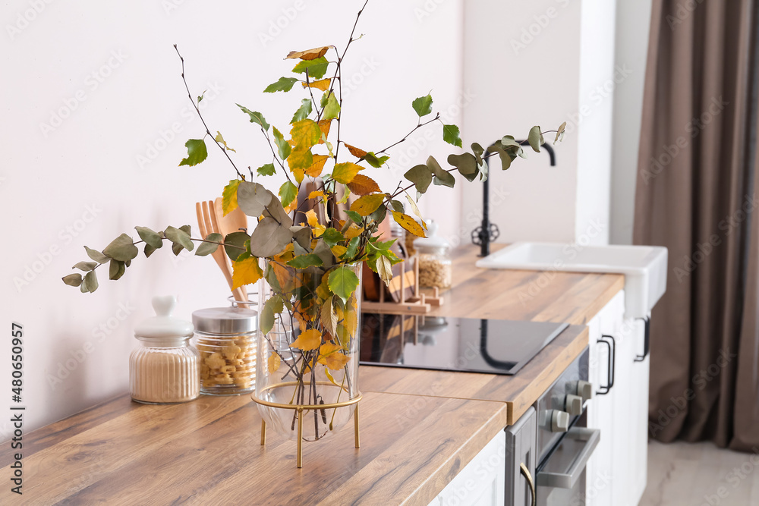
Tip to tip, the glass jar with pasta near (x=226, y=349) measures about 0.13m.
Measured in 3D, the distance from the glass jar with pasta near (x=226, y=349) to the glass vase near (x=308, y=349) is 0.33m.
Tip to tip, the glass vase measures about 0.22m.
